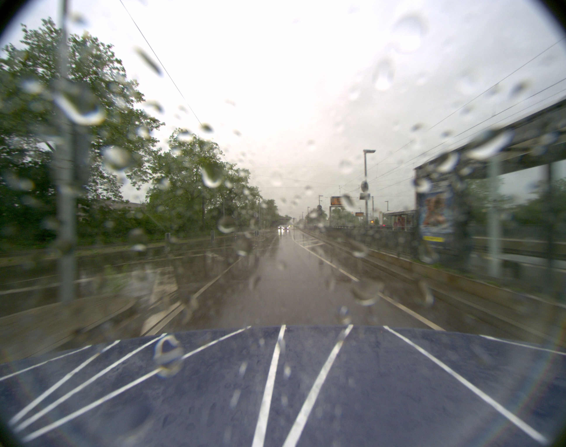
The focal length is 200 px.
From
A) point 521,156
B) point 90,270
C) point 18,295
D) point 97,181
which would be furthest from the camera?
point 97,181

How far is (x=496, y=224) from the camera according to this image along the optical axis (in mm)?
3349

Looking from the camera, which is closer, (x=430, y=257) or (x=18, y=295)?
(x=430, y=257)

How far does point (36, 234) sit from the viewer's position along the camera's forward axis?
14877 mm

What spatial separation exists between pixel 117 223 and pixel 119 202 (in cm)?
282

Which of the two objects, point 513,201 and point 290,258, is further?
point 513,201

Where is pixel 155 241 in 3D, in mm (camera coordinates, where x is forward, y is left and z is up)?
(22512, 14563, -1776)

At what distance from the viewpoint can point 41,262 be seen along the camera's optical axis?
33.2 feet

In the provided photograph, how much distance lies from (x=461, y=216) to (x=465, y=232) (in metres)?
0.52

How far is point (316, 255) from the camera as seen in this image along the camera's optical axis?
10.5m

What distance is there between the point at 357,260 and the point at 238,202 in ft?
135

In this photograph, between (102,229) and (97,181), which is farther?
(97,181)

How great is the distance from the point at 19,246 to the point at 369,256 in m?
22.2

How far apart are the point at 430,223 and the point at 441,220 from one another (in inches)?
14.2

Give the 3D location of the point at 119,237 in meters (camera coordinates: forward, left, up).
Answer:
(20.86, 17.30, -1.20)

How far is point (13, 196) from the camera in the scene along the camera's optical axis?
498 inches

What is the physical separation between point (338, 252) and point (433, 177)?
23.3 feet

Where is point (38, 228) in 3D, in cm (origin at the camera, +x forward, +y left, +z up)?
(1445, 1782, -20)

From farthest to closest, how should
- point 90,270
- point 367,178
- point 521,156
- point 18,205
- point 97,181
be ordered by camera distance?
point 97,181 > point 90,270 > point 18,205 > point 367,178 > point 521,156

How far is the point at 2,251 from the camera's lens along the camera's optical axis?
12617 mm

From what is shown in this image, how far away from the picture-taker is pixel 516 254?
10.1 m

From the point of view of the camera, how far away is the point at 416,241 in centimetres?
547

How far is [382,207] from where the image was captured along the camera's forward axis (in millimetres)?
67275
